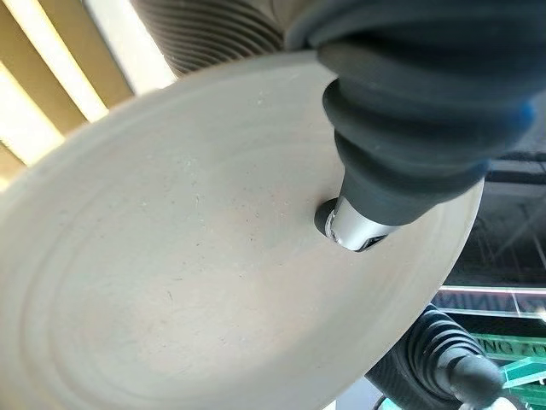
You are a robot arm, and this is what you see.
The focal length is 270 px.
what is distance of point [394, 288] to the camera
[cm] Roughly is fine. 17 cm
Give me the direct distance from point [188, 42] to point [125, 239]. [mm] 105 mm
